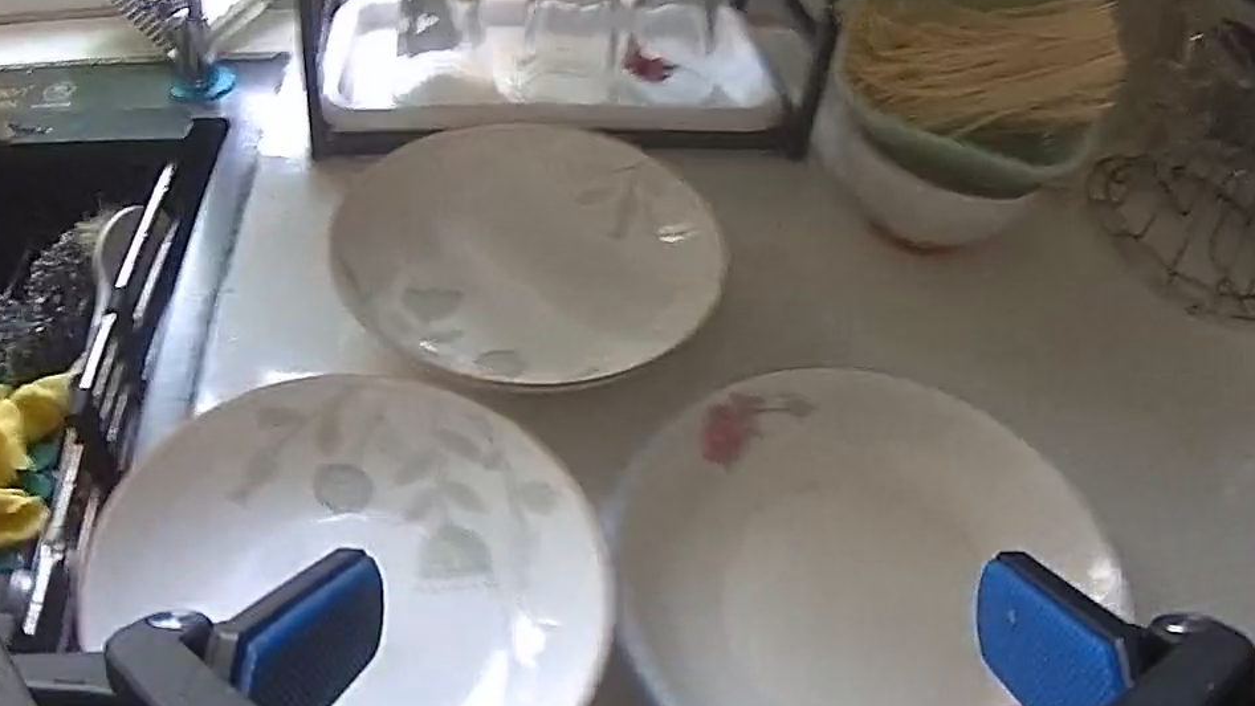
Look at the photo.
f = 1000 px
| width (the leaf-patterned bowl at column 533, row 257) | 18.3 centimetres |
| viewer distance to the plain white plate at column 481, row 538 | 36.6 centimetres |
